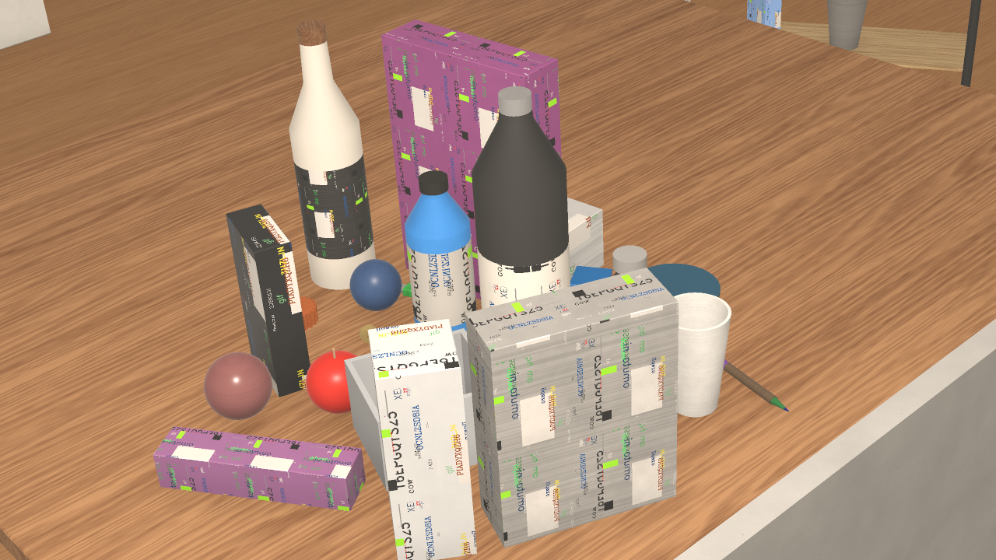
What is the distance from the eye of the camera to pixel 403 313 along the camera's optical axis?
154.6 cm

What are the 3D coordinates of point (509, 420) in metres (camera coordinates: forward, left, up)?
(1.154, -0.009, -0.114)

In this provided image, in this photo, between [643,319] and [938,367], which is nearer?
[938,367]

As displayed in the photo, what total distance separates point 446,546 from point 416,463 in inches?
3.74

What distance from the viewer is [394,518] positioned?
3.881ft

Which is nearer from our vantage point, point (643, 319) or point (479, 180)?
point (643, 319)

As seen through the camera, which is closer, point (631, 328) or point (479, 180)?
point (631, 328)

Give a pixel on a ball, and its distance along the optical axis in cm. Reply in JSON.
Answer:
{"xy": [237, 386], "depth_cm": 135.9}

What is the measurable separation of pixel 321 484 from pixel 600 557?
0.257 metres

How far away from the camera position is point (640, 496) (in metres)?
1.250

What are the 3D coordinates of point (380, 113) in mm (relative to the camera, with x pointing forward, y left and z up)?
(1985, 164, 234)

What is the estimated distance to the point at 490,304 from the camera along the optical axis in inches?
53.51

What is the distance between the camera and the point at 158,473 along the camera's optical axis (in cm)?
130.9

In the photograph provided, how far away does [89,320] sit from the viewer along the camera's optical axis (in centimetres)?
157.0

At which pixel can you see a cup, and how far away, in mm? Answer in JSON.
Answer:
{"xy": [701, 351], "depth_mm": 1313}

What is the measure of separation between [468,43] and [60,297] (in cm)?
56.4

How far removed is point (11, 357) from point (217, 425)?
0.281 metres

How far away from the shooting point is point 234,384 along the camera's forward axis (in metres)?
1.359

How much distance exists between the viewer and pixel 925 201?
169.0cm
